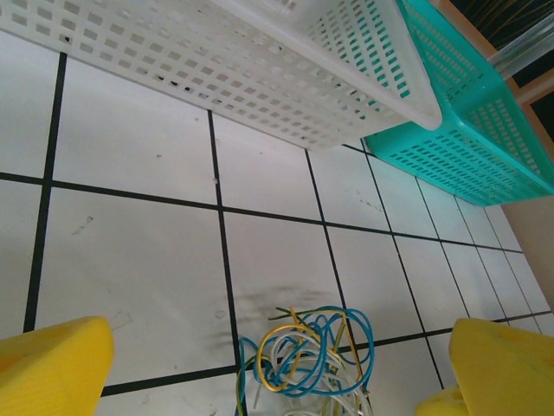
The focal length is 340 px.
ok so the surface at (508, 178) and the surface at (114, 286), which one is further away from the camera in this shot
surface at (508, 178)
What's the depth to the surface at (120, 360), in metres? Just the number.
0.158
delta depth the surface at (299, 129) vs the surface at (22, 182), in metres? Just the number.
0.115
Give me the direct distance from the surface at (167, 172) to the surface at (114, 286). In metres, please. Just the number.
0.080
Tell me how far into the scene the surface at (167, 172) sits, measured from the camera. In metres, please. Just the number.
0.219
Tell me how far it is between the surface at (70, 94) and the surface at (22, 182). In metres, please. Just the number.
0.065
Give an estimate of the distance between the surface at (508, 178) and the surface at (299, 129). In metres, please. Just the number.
0.311
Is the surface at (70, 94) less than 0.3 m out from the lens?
yep
